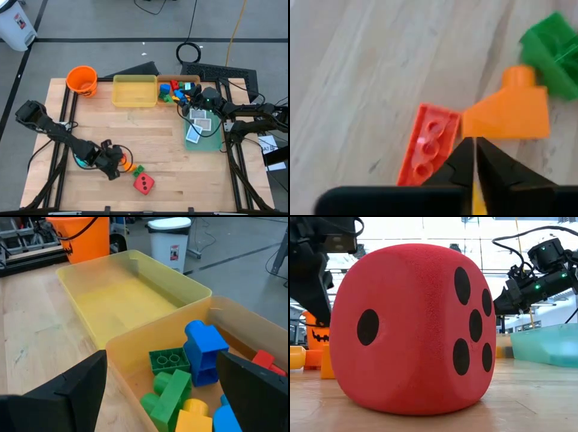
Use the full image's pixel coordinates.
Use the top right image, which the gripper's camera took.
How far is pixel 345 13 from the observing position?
0.187 meters

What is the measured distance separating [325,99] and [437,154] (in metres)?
0.104

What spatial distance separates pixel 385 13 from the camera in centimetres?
18.6

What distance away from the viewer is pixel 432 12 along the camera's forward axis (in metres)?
0.185

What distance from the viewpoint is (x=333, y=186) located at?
154 mm

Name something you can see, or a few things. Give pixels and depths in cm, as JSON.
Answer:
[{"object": "orange brick", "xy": [468, 122], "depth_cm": 13.4}, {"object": "flat red brick", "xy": [429, 149], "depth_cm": 14.6}]

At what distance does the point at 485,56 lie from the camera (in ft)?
0.567

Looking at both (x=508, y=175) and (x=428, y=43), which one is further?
(x=428, y=43)

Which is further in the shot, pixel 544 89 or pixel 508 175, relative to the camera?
pixel 544 89

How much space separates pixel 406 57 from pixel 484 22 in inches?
3.18

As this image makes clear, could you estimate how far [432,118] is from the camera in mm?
152

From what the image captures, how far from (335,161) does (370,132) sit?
0.034 meters

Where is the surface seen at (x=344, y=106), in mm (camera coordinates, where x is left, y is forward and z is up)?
(73, 168, 1)

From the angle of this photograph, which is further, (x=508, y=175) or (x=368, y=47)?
(x=368, y=47)

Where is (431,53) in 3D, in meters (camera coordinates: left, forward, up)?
(0.002, 0.176, 0.049)

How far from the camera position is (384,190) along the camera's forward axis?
3.7 centimetres

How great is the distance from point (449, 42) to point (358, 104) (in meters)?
0.095

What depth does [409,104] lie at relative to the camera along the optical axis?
16.6 cm
